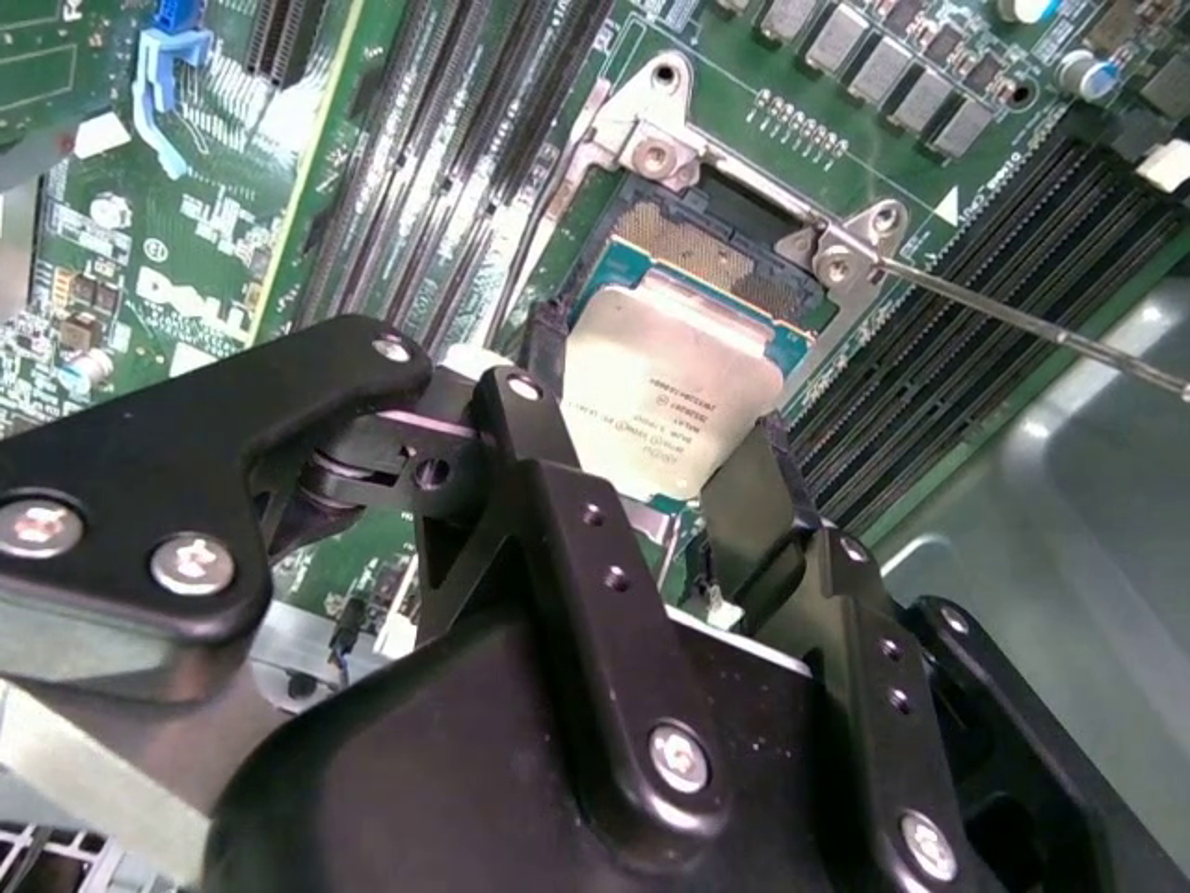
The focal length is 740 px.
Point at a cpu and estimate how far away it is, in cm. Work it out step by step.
Position in the image: (679, 391)
Opposite edges: (569, 335), (747, 430)
Size in the image = √((747 - 569)² + (430 - 335)²) = 202 px
Physical size ≈ 4.2 cm
Depth = focal length · physical size / size in the image = 740 · 4.2 / 202 = 15.4 cm
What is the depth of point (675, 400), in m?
0.15
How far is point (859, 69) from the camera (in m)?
0.14
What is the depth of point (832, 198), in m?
0.15
